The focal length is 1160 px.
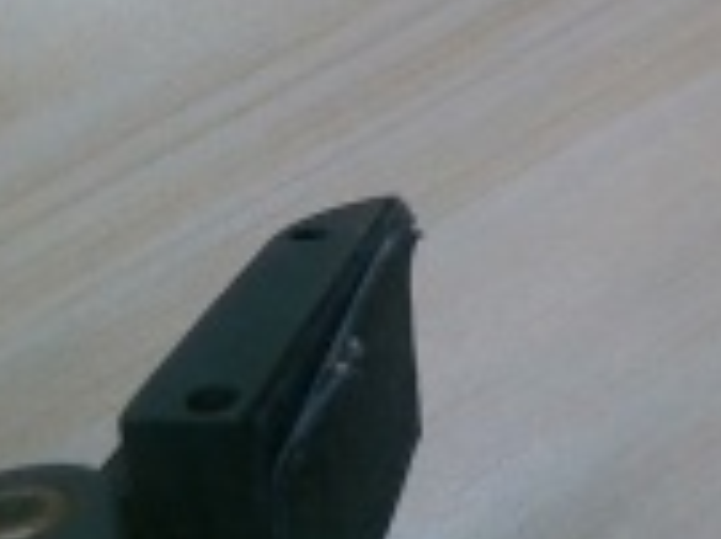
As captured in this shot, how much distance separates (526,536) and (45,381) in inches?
2.51

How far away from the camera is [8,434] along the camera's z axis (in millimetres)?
156

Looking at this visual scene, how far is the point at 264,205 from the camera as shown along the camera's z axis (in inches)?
6.77

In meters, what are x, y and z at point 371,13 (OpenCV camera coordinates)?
(0.002, -0.042, 0.190)

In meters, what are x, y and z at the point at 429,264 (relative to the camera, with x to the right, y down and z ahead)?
(0.010, -0.001, 0.167)

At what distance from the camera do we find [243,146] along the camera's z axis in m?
0.177

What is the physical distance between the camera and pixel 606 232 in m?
0.170

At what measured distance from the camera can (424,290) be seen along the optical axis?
16.5 centimetres

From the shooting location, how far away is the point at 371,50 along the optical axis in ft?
0.611

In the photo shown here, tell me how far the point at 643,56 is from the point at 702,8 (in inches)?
0.65

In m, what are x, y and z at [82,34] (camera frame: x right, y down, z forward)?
(-0.041, -0.036, 0.187)

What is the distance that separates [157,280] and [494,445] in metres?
0.051

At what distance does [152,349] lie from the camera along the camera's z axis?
0.161 metres

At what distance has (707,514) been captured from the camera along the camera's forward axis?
0.148 m

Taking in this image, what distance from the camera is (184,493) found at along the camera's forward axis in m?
0.073

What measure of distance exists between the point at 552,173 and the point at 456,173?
1.5 centimetres

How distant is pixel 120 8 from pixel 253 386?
0.422 feet
